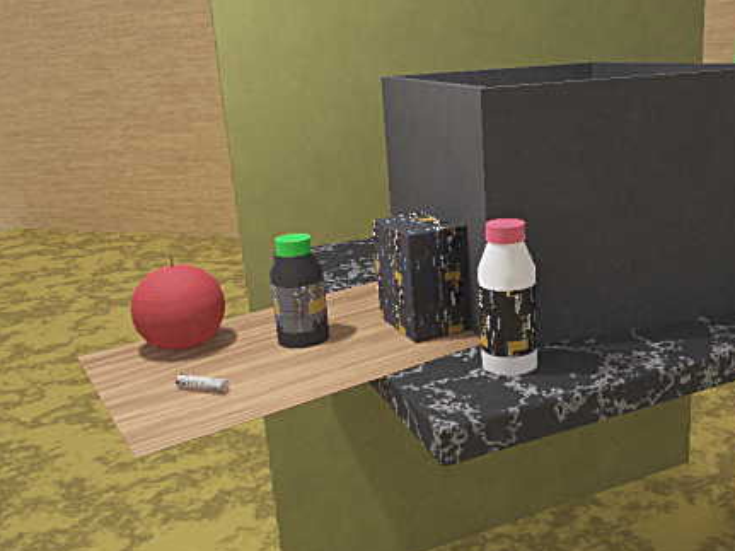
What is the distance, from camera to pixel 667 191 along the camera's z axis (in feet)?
2.03

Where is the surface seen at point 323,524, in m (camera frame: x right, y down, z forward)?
(-0.076, 0.444, 1.360)

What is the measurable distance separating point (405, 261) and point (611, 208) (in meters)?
0.18

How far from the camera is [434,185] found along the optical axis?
747mm

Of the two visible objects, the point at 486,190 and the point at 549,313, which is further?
the point at 549,313

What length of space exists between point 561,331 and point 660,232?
122 mm

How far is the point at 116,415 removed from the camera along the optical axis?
582 mm

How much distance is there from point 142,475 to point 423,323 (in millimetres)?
1378

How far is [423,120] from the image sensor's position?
754 millimetres

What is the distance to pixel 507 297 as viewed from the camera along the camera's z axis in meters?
0.56

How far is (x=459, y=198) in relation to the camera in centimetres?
66.3

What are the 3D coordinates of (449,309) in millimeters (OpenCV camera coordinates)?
(74, 30, 665)

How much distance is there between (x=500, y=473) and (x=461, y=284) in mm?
906

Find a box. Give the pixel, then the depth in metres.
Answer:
(423,275), 0.646 metres

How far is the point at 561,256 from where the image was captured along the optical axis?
61.7cm

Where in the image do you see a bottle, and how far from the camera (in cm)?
(507, 301), 56.5 cm

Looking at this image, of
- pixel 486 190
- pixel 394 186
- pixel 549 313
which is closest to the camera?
pixel 486 190

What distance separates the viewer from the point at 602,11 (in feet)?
4.21
